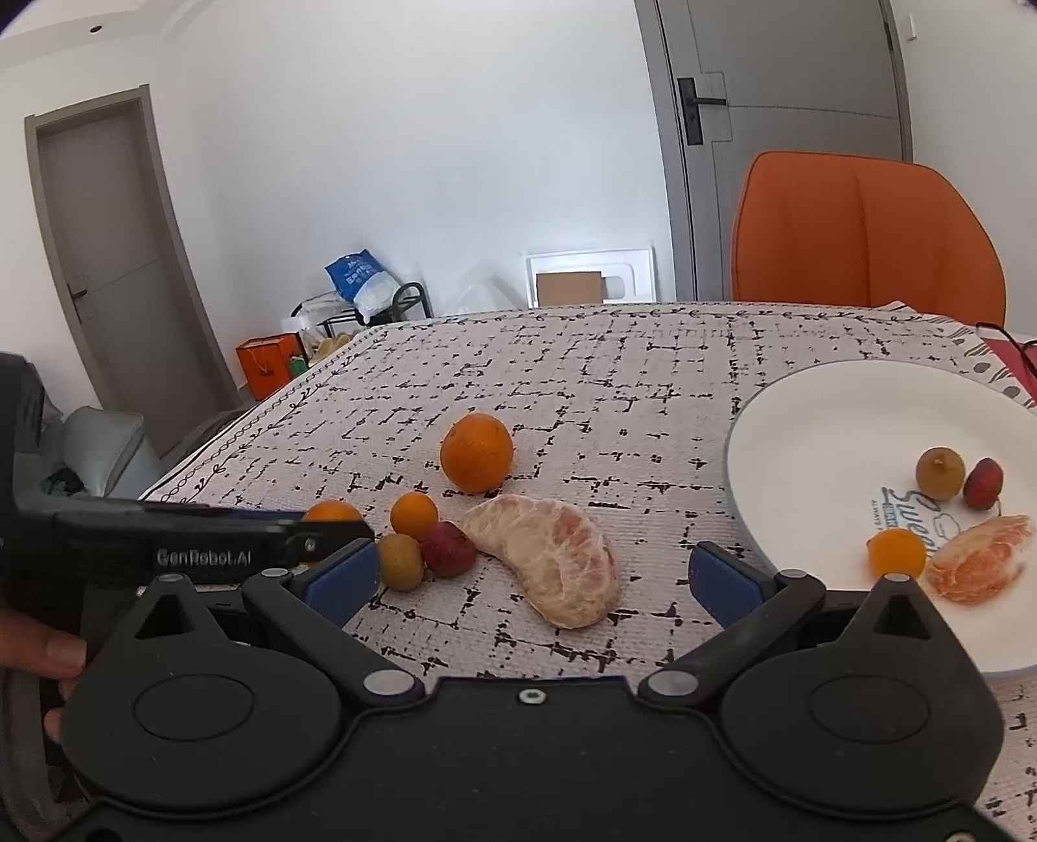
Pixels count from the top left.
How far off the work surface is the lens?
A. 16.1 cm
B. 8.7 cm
A
